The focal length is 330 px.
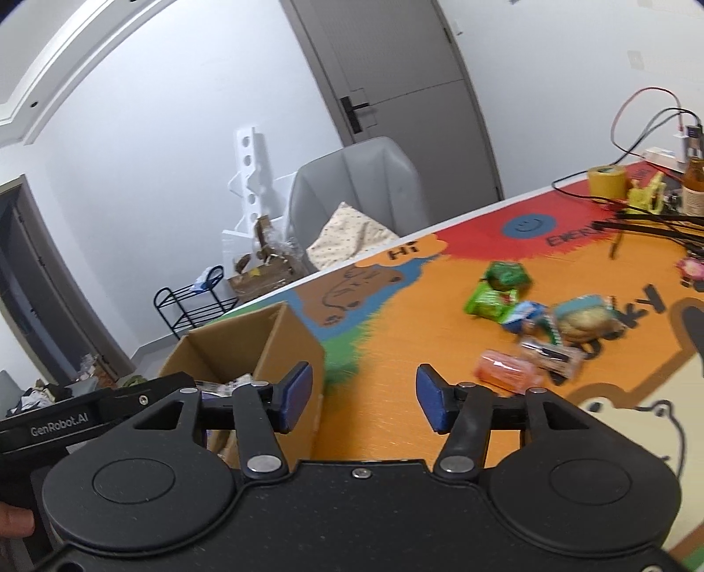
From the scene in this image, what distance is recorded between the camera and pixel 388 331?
1.314ft

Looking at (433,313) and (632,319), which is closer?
(632,319)

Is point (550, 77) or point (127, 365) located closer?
point (550, 77)

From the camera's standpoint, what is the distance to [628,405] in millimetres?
186

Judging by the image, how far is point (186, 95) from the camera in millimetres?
1607

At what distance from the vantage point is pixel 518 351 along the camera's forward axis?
0.899 ft

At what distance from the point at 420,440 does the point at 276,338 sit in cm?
15.2

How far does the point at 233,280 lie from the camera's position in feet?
6.16

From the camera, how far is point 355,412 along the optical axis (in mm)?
308

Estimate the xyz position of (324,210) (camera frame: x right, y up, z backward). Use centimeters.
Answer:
(-13.3, 28.9, -116.0)

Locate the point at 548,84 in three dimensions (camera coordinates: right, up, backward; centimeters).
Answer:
(73.4, 81.2, -95.2)

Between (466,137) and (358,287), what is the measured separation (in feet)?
5.78

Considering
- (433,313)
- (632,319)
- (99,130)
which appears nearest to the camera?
(632,319)

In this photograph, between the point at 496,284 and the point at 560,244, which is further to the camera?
the point at 560,244

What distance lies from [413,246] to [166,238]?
2.12 meters

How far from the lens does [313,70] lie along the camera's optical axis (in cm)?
161.5

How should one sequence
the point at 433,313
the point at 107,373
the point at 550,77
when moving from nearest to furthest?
the point at 433,313
the point at 550,77
the point at 107,373

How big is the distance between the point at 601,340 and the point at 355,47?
1.99 meters

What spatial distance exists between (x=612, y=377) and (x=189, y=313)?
2.62m

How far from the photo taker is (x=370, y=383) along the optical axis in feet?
1.11

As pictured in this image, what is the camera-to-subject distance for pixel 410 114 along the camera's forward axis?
177.6 centimetres

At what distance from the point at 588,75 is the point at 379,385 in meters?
1.13

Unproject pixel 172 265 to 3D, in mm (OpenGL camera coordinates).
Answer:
(-1397, 184, -2145)
